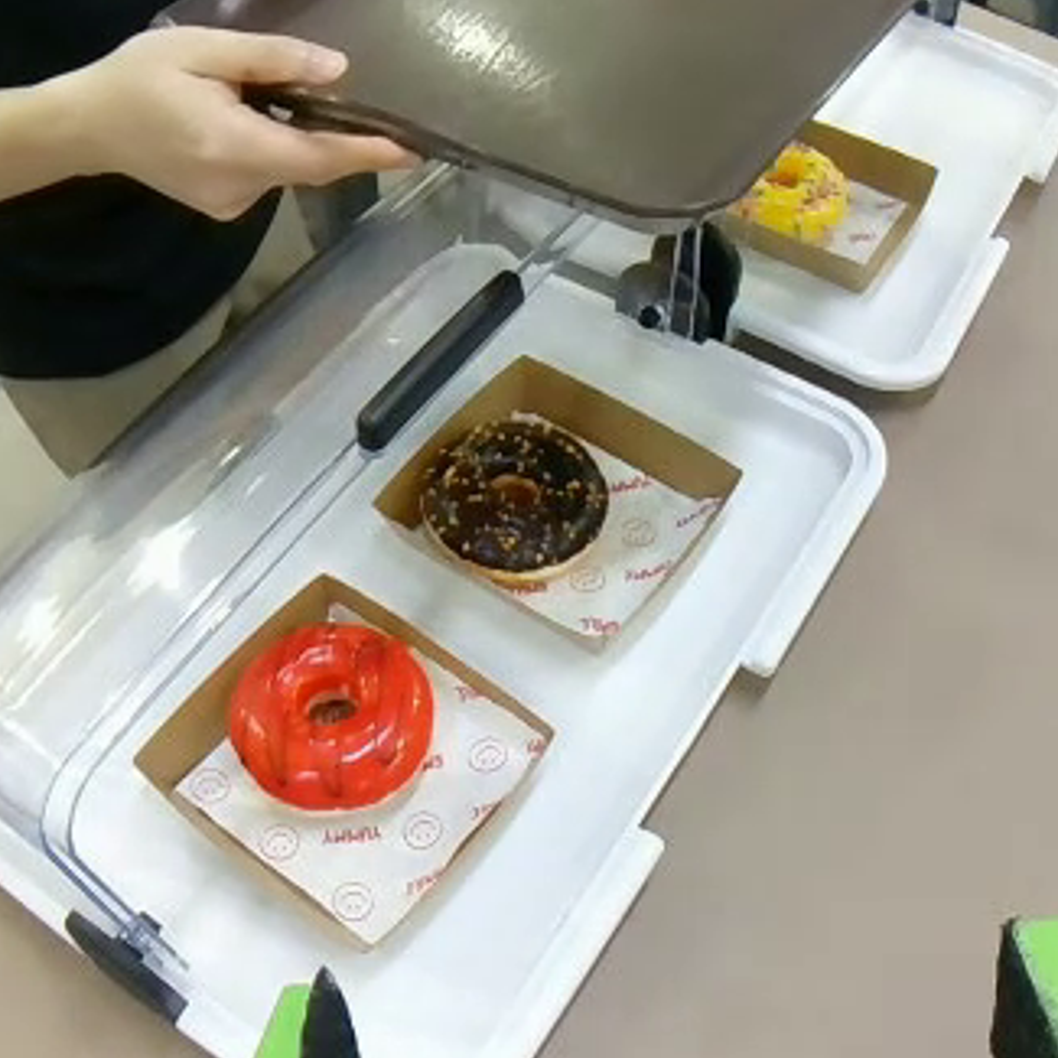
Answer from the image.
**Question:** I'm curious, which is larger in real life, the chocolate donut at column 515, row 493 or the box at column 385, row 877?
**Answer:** box

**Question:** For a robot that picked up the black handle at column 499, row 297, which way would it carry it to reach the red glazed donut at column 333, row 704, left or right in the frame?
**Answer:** left

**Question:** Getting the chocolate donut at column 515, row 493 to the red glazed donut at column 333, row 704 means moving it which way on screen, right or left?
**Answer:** left

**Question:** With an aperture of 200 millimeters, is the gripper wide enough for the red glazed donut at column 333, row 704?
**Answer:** Yes.

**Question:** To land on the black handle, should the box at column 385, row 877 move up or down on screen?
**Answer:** up

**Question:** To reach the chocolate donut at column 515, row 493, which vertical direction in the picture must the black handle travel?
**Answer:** down

